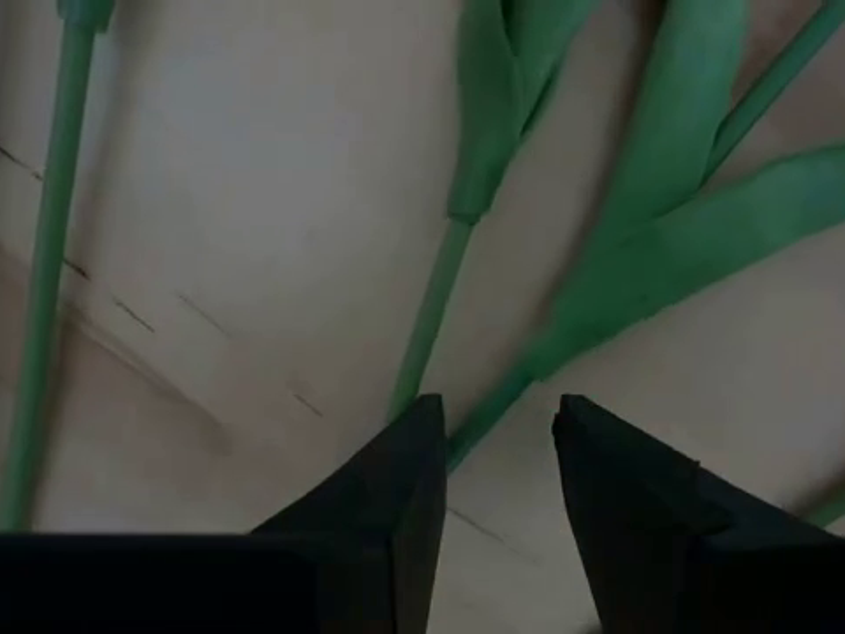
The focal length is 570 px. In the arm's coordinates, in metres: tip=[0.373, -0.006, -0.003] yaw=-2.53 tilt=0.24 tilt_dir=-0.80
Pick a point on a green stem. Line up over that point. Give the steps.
Green stem: pixel (504, 404)
Spot straight below the gripper: (507, 416)
Gap right in the image ≈ 0.000 m
Gap up in the image ≈ 0.003 m
Image right, in the arm's axes = (cos(yaw), sin(yaw)) = (cos(-2.53), sin(-2.53)) = (-0.819, -0.574)
Image up, in the arm's axes = (-sin(yaw), cos(yaw)) = (0.574, -0.819)
Move = gap right · image right + gap up · image up = 0.000 · (-0.819, -0.574) + 0.003 · (0.574, -0.819) = (0.002, -0.002) m
Goal = tip + move = (0.373, -0.006) + (0.002, -0.002) = (0.375, -0.008) m
Length of the move = √(0.002² + (-0.002)²) = 0.003 m
Lined up to begin with (within 0.02 m)? 0.003 < 0.02, so yes
